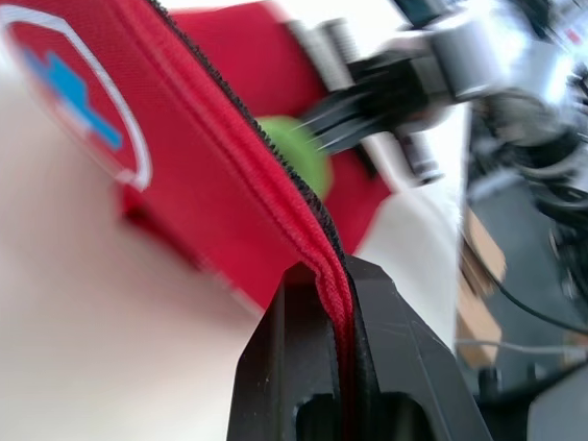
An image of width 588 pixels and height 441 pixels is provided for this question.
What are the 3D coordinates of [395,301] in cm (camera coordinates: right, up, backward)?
(1.7, -1.4, -6.9)

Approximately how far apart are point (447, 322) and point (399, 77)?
23.0cm

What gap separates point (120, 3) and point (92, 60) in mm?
29

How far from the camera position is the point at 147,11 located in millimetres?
66

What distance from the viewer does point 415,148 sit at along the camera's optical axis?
26.1cm

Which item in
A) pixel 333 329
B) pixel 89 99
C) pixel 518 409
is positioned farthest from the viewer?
pixel 518 409

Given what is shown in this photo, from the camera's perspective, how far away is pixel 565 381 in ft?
1.169

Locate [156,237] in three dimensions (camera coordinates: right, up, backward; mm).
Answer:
(-69, -9, -204)

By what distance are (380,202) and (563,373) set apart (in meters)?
0.251

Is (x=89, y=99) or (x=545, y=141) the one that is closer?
(x=89, y=99)

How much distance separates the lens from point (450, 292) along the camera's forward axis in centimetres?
38.5

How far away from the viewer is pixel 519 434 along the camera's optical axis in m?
0.351

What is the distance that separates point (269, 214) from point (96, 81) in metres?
0.065

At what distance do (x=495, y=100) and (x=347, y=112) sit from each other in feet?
0.385

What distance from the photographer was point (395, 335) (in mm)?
62

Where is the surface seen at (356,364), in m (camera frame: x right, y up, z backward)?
(0.010, -0.022, -0.062)

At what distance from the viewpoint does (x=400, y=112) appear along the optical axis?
23.3 cm

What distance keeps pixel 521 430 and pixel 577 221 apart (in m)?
0.193

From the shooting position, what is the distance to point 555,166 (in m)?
0.317

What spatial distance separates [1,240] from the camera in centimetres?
15.8

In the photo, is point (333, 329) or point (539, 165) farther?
point (539, 165)

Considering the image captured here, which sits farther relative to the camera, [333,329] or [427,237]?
[427,237]

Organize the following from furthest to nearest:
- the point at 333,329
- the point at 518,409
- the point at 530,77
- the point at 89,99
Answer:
the point at 518,409
the point at 530,77
the point at 89,99
the point at 333,329
